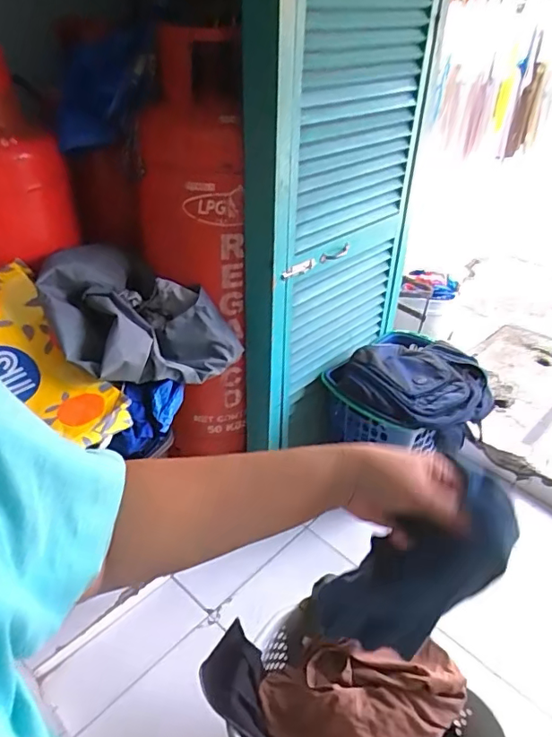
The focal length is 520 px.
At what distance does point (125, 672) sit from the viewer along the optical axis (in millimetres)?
1242

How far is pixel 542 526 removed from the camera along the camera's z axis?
1712mm

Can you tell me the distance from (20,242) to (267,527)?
41.56 inches

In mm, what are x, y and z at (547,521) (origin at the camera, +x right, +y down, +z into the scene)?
(891, 502, 1707)

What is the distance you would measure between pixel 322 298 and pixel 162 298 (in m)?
0.44

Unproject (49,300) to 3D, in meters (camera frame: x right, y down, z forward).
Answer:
(-0.509, -0.152, 1.169)

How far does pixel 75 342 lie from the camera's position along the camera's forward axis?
1.16 metres

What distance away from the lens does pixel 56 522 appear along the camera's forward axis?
266 millimetres

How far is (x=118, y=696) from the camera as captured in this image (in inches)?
47.46

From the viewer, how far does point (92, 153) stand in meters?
1.30

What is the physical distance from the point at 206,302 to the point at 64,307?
1.062 feet

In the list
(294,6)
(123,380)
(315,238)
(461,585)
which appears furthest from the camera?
(315,238)

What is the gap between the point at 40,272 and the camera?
1.20 m

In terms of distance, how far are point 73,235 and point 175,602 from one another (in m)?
1.00

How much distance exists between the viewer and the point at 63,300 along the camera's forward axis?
3.912 feet

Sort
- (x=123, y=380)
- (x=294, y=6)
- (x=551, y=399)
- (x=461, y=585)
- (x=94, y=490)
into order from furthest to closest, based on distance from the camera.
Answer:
(x=551, y=399)
(x=123, y=380)
(x=294, y=6)
(x=461, y=585)
(x=94, y=490)

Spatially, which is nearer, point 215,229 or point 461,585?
point 461,585

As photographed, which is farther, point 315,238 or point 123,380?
point 315,238

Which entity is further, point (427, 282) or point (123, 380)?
point (427, 282)

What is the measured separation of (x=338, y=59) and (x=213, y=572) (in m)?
1.33

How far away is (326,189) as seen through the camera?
4.181 feet

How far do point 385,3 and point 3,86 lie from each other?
2.803ft

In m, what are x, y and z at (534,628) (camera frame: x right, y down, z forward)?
(0.812, 0.815, 1.633)
